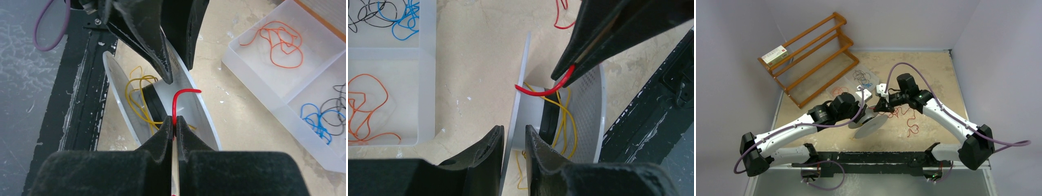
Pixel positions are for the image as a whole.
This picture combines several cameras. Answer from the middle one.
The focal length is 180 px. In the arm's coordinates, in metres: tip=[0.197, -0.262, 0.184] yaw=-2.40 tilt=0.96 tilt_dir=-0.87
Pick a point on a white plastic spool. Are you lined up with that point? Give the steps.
White plastic spool: pixel (586, 106)
Going straight down, the gripper lands at: (513, 125)
Gap right in the picture ≈ 0.062 m
Gap up in the picture ≈ 0.019 m
Picture right, in the arm's axes = (cos(yaw), sin(yaw)) = (cos(-2.40), sin(-2.40)) = (-0.737, -0.675)
Picture up, in the arm's axes = (-sin(yaw), cos(yaw)) = (0.675, -0.737)
Move = gap right × picture right + gap up × picture up = 0.062 × (-0.737, -0.675) + 0.019 × (0.675, -0.737) = (-0.033, -0.056) m
Target = tip + move = (0.197, -0.262) + (-0.033, -0.056) = (0.164, -0.318) m
Length of the move = √((-0.033)² + (-0.056)²) = 0.065 m
Lined up (within 0.02 m)? 0.065 ≥ 0.02, so no
